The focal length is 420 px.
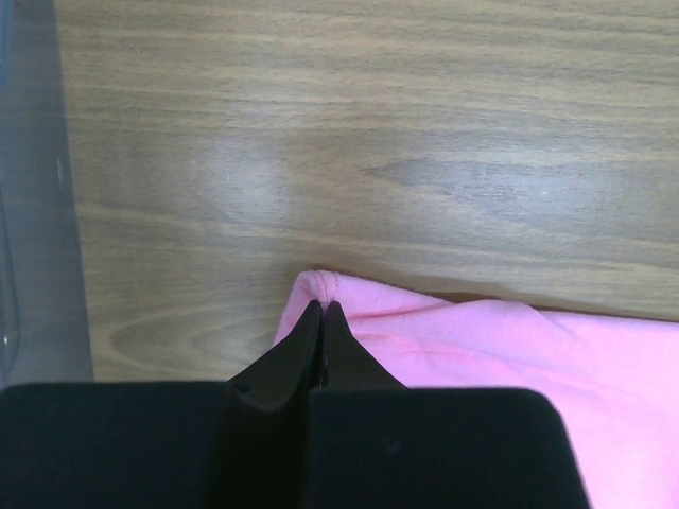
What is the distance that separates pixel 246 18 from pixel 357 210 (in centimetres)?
8.3

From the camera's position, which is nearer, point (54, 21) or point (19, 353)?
point (54, 21)

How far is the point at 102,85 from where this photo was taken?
15.5 cm

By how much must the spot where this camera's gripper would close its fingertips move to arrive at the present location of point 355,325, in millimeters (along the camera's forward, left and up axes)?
(22, -11, -10)

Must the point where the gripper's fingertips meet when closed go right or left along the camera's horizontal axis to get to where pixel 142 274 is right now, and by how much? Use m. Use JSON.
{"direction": "left", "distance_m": 0.076}

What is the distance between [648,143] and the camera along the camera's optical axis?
17.2 centimetres

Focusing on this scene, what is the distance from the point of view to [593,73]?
0.165m

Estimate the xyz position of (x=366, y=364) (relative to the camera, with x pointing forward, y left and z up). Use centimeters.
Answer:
(8.9, -0.5, -2.2)

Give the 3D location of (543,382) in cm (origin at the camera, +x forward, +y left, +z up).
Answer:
(18.4, -9.0, -5.5)

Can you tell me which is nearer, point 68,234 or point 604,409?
point 68,234

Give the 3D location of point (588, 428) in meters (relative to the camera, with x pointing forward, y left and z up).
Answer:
(0.190, -0.114, -0.078)

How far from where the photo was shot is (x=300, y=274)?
0.568 ft

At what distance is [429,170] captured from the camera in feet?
0.552

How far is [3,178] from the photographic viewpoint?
0.159m

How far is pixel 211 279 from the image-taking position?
0.172 metres

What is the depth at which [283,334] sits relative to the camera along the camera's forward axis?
17.6 centimetres

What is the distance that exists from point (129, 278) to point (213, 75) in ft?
0.287

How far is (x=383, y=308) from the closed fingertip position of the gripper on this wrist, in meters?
0.032

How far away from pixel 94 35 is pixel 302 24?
0.077 metres

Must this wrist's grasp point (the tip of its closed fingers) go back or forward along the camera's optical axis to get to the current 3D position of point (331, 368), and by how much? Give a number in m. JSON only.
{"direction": "back", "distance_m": 0.063}

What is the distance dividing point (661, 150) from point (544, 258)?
65 millimetres

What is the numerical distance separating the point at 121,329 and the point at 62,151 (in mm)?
74

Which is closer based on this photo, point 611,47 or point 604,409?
point 611,47

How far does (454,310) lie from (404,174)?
0.060m

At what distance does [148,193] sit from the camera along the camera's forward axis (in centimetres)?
16.3
